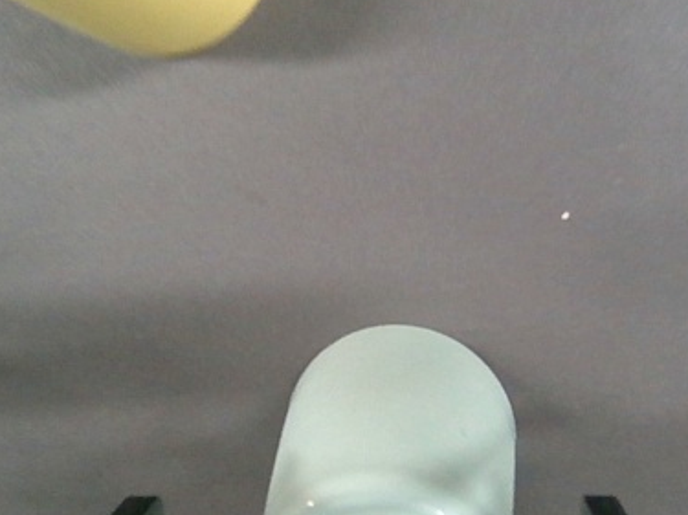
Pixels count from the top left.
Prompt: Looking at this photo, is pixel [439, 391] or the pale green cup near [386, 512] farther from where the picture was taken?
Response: pixel [439, 391]

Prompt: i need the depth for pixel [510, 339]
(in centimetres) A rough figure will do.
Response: 23 cm

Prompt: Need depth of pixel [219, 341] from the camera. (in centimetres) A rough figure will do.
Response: 24 cm

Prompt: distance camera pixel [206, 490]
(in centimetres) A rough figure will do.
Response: 25 cm

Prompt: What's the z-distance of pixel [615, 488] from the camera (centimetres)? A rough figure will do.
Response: 23 cm

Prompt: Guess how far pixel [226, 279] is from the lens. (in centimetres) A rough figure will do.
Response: 23 cm

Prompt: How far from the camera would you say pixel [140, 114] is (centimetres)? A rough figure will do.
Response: 23 cm

